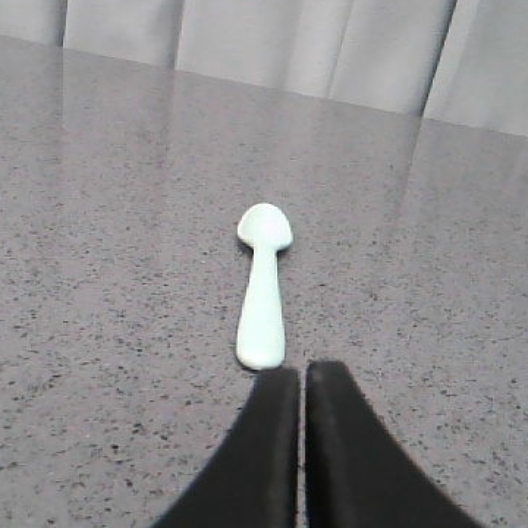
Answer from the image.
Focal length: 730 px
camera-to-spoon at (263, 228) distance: 42.1 cm
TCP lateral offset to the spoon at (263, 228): left by 1.4 cm
